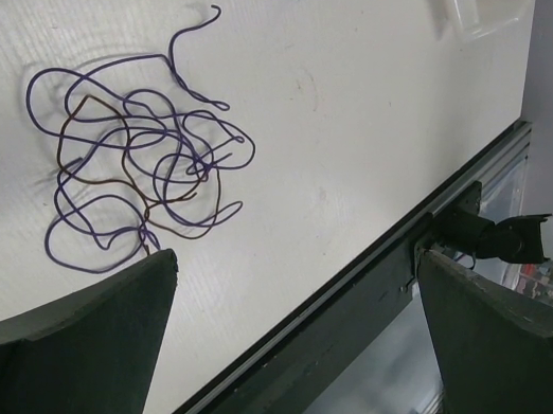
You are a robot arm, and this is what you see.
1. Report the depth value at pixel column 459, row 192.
62.8 centimeters
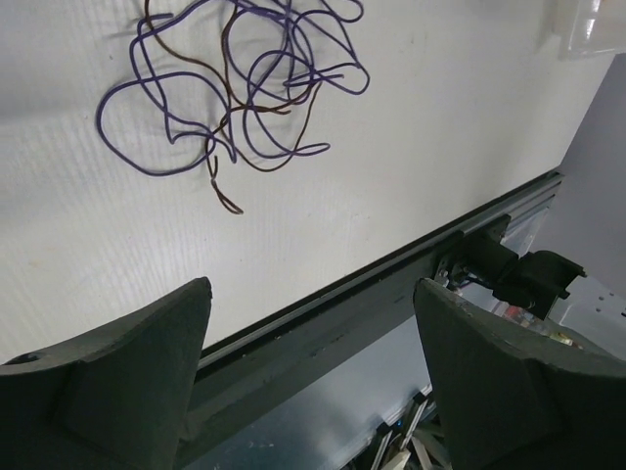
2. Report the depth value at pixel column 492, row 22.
34.4 centimeters
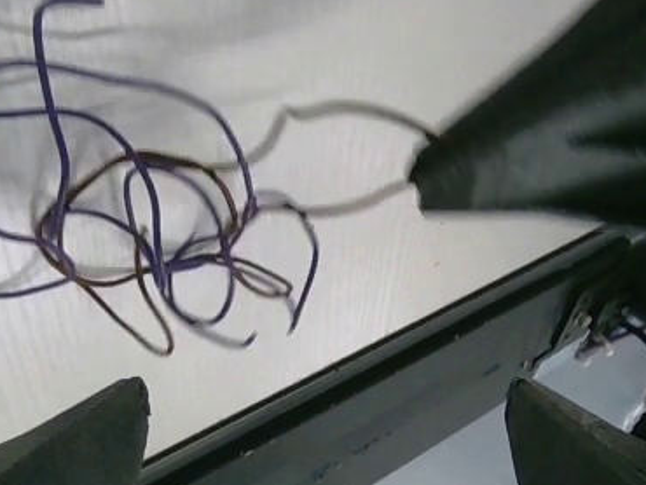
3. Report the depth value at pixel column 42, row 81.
17.4 centimeters
